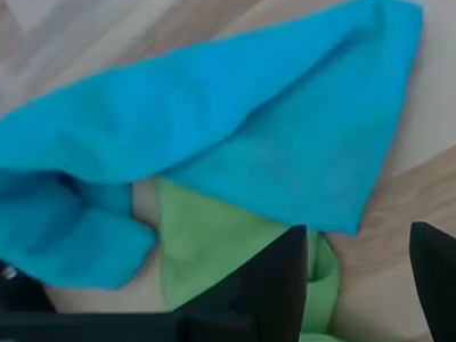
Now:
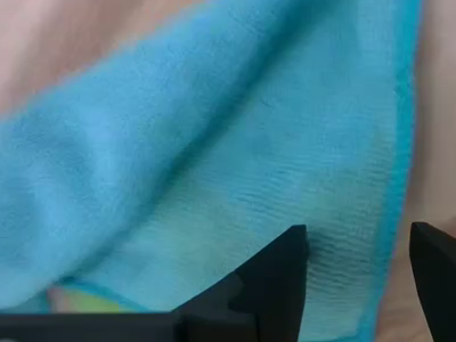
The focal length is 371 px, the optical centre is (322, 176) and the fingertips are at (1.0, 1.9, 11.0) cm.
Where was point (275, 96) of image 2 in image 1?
[327, 80]
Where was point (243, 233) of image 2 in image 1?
[291, 158]
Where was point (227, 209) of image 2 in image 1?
[284, 143]
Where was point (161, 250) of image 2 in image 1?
[236, 160]
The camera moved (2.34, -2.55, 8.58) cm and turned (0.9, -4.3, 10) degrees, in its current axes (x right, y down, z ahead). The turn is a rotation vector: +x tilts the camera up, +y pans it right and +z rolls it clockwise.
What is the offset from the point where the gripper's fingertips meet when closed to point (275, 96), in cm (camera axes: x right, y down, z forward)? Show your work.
In image 1: (327, 80)
Lens distortion: small
With the camera's turn undone = (327, 80) rotated by (-0.9, 4.3, -10) degrees = (338, 84)
Shift in x = 338 - 275 = 63 px
Pixels from centre = 338 - 322 = 16 px
Depth = (focal length * move right - pixels from centre * move ahead) / shift = (371 * 2.34 - 16 * 8.58) / 63 = (868.14 - 137.28) / 63 = 730.86 / 63 = 11.6 cm
Right of the camera = (x - centre x) * depth / focal length = (275 - 322) * 11.6 / 371 = -1.5 cm
Down from the camera = (y - centre y) * depth / focal length = (96 - 176) * 11.6 / 371 = -2.5 cm
From the fingertips = (right, down, depth) - fingertips = (-1.5, -2.5, 11.6) - (1.0, 1.9, 11.0) = (-2.5, -4.4, 0.6) cm
Between the fingers? no
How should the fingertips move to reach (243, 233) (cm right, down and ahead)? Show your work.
In image 1: (291, 158)
Lens distortion: small
With the camera's turn undone = (291, 158) rotated by (-0.9, 4.3, -10) degrees = (317, 167)
Shift in x = 317 - 243 = 74 px
Pixels from centre = 317 - 322 = -5 px
Depth = (focal length * move right - pixels from centre * move ahead) / shift = (371 * 2.34 - (-5) * 8.58) / 74 = (868.14 - (-42.9)) / 74 = 911.04 / 74 = 12.3 cm
Right of the camera = (x - centre x) * depth / focal length = (243 - 322) * 12.3 / 371 = -2.6 cm
Down from the camera = (y - centre y) * depth / focal length = (233 - 176) * 12.3 / 371 = 1.9 cm
From the fingertips = (right, down, depth) - fingertips = (-2.6, 1.9, 12.3) - (1.0, 1.9, 11.0) = (-3.6, 0.0, 1.3) cm
Between the fingers? maybe
